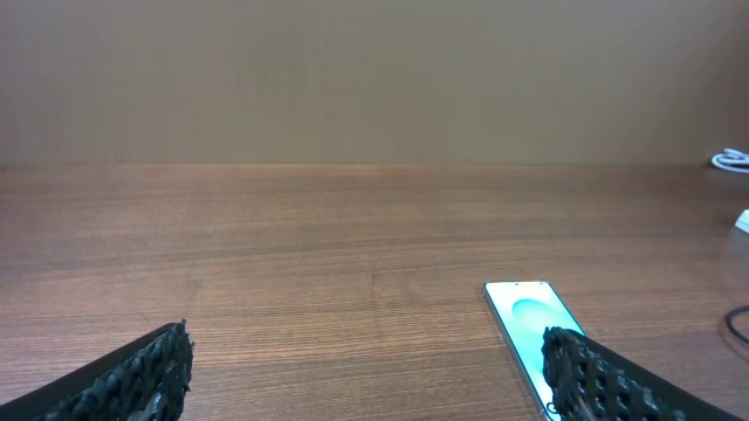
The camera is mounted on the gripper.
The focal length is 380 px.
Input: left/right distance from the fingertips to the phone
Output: Roughly 0.146 m right.
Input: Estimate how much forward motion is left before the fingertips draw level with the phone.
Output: Looks like 0.204 m.
